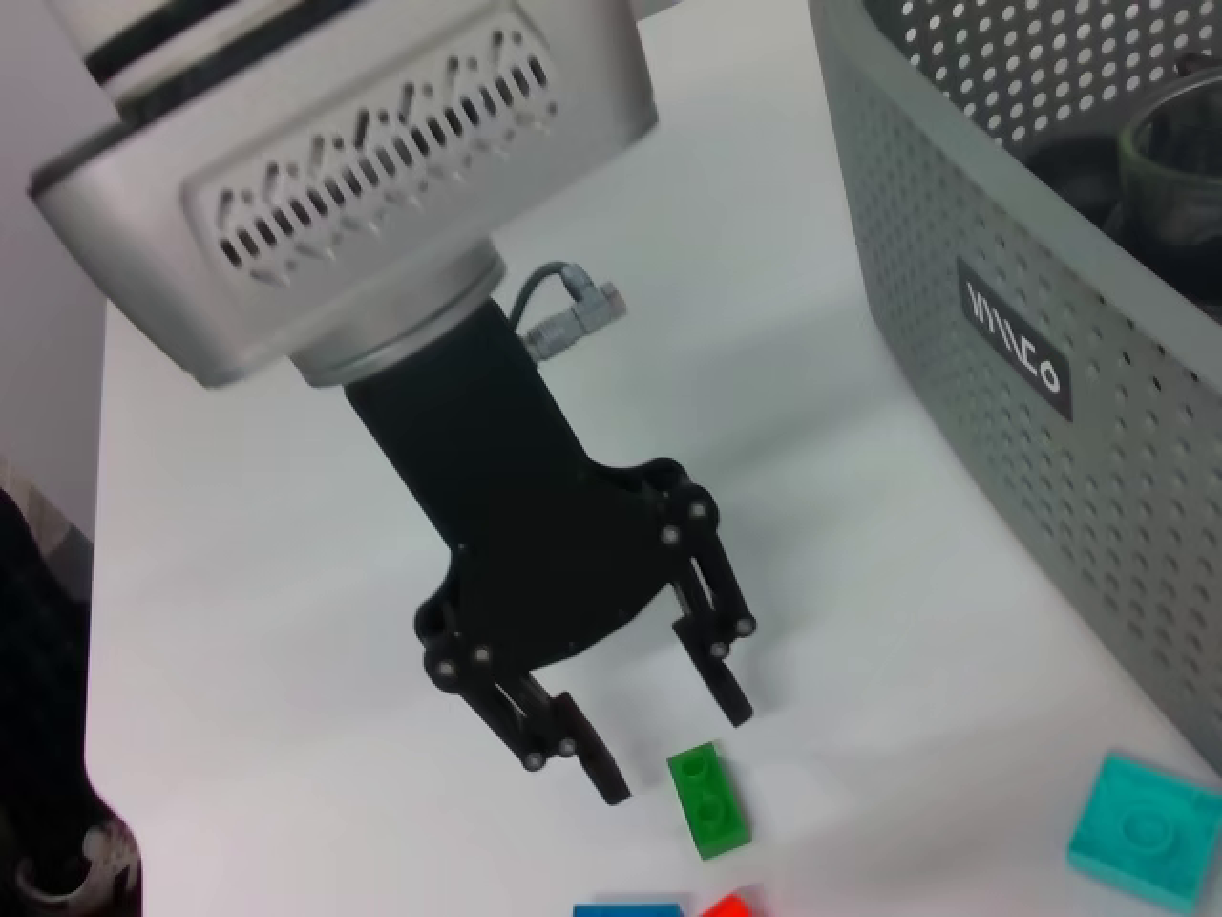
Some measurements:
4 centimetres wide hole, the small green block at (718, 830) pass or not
Yes

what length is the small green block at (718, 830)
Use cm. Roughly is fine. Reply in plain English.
At full length, the small green block at (718, 830) measures close to 3 centimetres.

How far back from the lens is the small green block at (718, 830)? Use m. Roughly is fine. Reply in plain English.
From the viewpoint of this photo, the small green block at (718, 830) is 0.34 metres away.

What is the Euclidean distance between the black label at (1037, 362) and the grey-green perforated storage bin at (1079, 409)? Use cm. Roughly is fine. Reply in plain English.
From the black label at (1037, 362) to the grey-green perforated storage bin at (1079, 409) it is 2 centimetres.

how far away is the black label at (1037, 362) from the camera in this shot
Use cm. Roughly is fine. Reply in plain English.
The distance between the lens and the black label at (1037, 362) is 30 centimetres.

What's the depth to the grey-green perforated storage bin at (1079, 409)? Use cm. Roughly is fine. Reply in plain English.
Along the camera's viewing axis, the grey-green perforated storage bin at (1079, 409) is 28 centimetres out.

